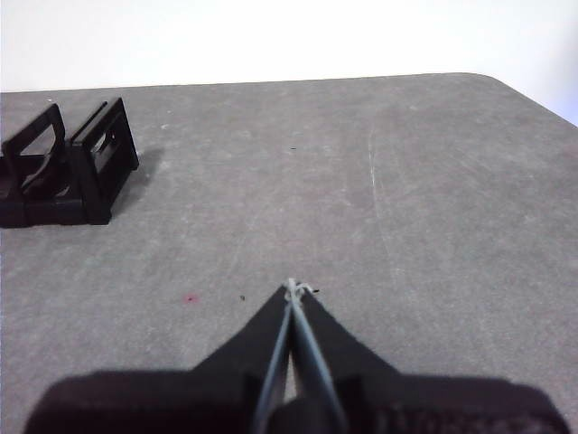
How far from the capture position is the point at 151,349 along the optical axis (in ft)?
0.828

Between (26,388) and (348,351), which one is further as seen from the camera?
(26,388)

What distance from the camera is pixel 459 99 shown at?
0.626 m

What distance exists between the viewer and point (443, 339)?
0.256 metres

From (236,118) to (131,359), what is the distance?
397 mm

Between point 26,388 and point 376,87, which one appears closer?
point 26,388

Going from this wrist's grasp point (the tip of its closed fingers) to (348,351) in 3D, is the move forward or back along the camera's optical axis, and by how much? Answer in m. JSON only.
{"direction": "back", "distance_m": 0.046}

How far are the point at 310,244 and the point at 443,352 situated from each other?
5.19 inches

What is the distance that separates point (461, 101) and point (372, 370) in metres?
0.620

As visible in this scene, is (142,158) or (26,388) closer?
(26,388)

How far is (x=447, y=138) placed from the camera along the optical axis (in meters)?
0.506

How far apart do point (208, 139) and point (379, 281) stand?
314mm

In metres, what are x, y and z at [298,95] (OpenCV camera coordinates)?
(0.004, -0.195, 0.660)

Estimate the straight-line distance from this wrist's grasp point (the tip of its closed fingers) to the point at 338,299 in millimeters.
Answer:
158

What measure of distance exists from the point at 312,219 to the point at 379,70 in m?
0.462

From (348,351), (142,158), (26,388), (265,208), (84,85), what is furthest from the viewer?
(84,85)

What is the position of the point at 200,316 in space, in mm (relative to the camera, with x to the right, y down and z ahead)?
(-64, 67, 274)

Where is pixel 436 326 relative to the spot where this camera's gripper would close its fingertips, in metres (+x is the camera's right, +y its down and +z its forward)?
(0.091, 0.046, 0.131)

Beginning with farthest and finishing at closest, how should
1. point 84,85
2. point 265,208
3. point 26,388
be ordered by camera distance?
point 84,85
point 265,208
point 26,388

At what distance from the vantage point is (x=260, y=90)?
681 mm

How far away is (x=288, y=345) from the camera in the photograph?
0.379 feet

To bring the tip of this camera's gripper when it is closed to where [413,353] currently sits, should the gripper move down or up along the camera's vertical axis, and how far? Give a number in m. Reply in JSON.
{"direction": "down", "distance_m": 0.058}

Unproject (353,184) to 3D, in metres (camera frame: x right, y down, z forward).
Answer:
(0.059, -0.032, 0.418)

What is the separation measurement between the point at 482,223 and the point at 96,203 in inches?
13.29

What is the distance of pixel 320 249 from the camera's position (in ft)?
1.090

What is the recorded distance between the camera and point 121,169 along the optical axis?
0.421 meters

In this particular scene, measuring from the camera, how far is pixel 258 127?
547 millimetres
